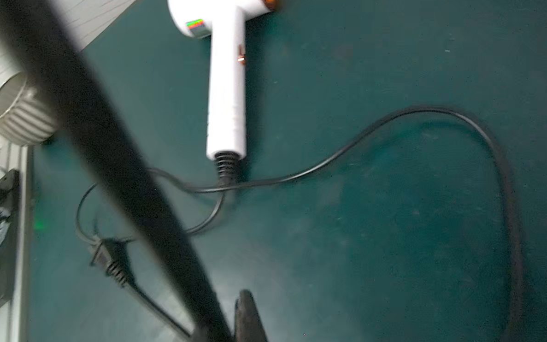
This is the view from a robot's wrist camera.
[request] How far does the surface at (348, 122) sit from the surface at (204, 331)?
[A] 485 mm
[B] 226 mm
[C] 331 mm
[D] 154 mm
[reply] B
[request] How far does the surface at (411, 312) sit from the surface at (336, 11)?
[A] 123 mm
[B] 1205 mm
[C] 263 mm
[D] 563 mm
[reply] C
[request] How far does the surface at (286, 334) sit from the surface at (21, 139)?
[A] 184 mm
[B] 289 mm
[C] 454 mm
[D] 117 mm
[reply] C
